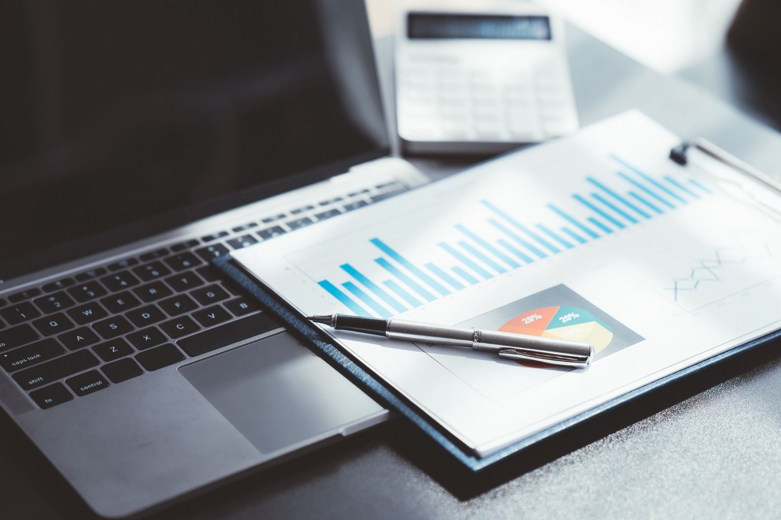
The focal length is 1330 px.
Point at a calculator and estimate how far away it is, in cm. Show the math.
Pixel: (481, 79)
Endpoints: (395, 84), (568, 74)
Apparent span = sqrt((568 - 395)**2 + (84 - 74)**2) = 173 px
True span ~ 10.5 cm
Distance from the camera = focal length * true span / apparent span = 1330 * 10.5 / 173 = 80.7 cm
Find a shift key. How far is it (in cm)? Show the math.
Pixel: (55, 369)
Endpoints: (16, 382), (96, 357)
Apparent span = sqrt((96 - 16)**2 + (382 - 357)**2) = 84 px
True span ~ 3.7 cm
Distance from the camera = focal length * true span / apparent span = 1330 * 3.7 / 84 = 58.6 cm
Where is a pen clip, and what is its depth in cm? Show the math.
Pixel: (545, 357)
Endpoints: (497, 352), (589, 362)
Apparent span = sqrt((589 - 497)**2 + (362 - 352)**2) = 93 px
True span ~ 4.1 cm
Distance from the camera = focal length * true span / apparent span = 1330 * 4.1 / 93 = 58.6 cm
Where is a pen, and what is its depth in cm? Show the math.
Pixel: (471, 340)
Endpoints: (309, 318), (593, 356)
Apparent span = sqrt((593 - 309)**2 + (356 - 318)**2) = 287 px
True span ~ 12.7 cm
Distance from the camera = focal length * true span / apparent span = 1330 * 12.7 / 287 = 58.9 cm
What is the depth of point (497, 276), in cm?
64.1
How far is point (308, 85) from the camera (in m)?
0.707
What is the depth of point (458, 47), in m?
0.827
